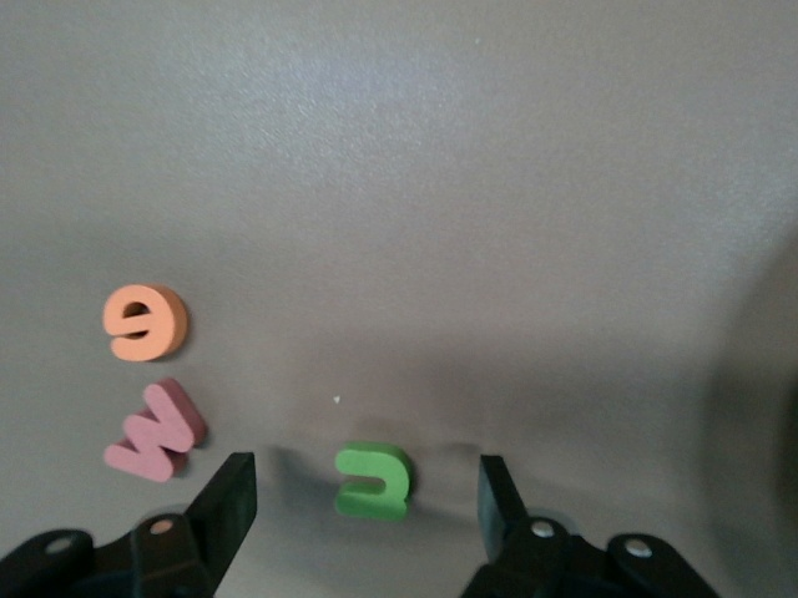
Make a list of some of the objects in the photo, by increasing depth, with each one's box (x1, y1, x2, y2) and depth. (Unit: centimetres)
- green foam letter: [335, 442, 411, 521]; 15.6 cm
- orange foam letter: [103, 284, 188, 361]; 15.9 cm
- pink foam letter: [103, 379, 207, 482]; 16.4 cm

